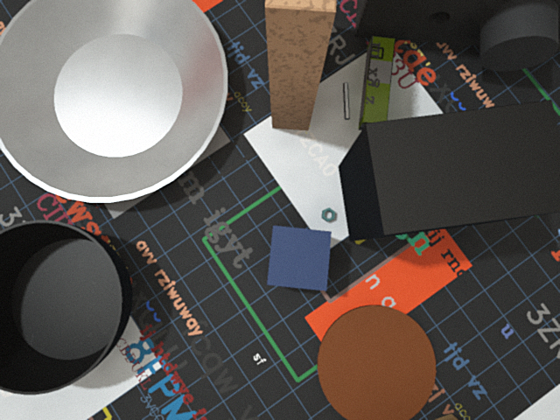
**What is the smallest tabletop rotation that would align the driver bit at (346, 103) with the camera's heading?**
2 degrees

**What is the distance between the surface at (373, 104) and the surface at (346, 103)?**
2.4 cm

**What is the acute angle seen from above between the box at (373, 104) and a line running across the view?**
82 degrees

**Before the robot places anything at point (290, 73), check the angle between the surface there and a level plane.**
90 degrees

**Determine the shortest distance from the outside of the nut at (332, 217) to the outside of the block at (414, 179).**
0.9 cm

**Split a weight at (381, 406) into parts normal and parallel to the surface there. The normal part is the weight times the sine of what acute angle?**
90 degrees

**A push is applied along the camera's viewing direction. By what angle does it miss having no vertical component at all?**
83 degrees

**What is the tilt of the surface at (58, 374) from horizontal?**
75 degrees

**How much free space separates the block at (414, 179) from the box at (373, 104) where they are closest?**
2.2 cm

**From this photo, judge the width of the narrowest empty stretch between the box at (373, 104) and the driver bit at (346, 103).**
0.8 cm

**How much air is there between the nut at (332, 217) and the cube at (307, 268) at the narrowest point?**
1.0 cm

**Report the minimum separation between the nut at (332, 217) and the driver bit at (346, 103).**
7.3 cm

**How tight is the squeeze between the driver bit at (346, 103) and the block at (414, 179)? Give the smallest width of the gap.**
3.6 cm

